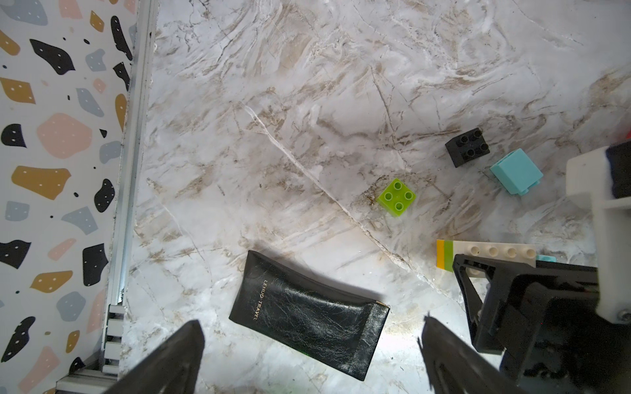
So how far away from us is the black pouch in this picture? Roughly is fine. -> 26 cm
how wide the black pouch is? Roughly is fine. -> 8 cm
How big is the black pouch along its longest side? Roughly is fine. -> 17 cm
